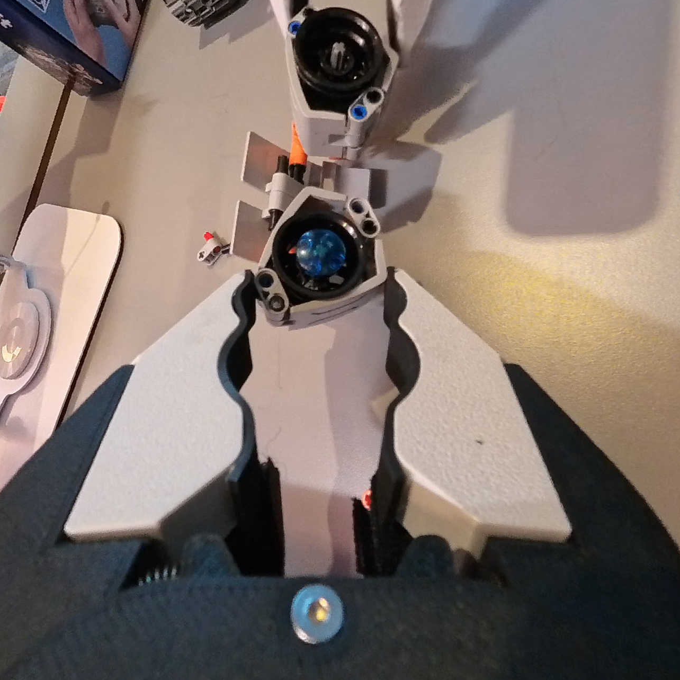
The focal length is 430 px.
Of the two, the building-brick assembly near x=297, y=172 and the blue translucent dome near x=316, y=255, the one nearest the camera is the blue translucent dome.
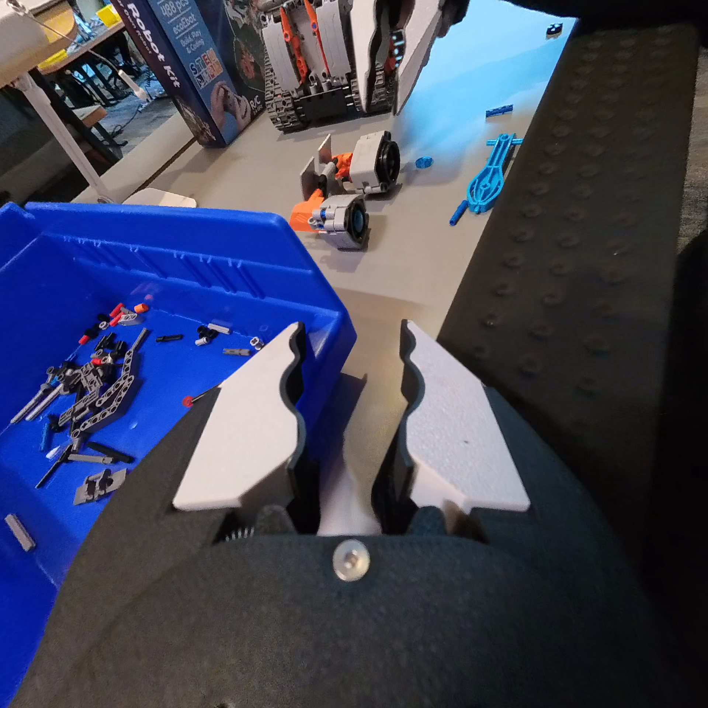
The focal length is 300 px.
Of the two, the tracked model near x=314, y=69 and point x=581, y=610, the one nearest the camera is point x=581, y=610.
